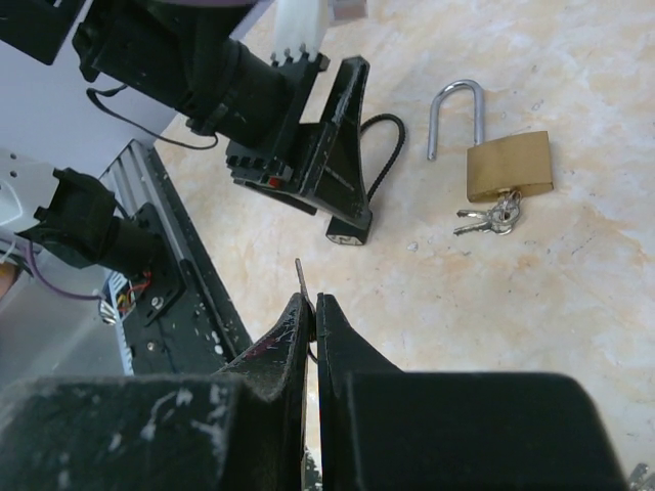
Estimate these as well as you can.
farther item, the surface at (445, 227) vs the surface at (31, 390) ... The surface at (445, 227).
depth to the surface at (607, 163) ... 263 mm.
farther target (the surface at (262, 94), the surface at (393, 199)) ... The surface at (393, 199).
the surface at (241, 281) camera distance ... 414 mm.
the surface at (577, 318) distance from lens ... 238 mm.
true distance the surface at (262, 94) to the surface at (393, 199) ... 150 mm.
